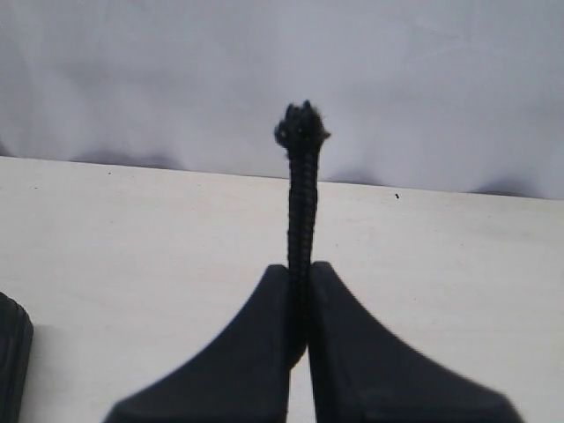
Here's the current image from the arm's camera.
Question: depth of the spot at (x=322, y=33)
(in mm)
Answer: 362 millimeters

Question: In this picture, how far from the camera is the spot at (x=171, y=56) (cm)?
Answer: 38.7 centimeters

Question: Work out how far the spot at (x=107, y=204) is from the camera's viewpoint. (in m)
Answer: 0.452 meters

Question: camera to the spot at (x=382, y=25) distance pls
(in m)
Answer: 0.355 meters

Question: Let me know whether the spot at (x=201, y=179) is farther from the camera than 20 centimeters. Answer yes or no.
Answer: yes

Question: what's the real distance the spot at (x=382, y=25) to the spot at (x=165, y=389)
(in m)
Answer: 0.350 meters

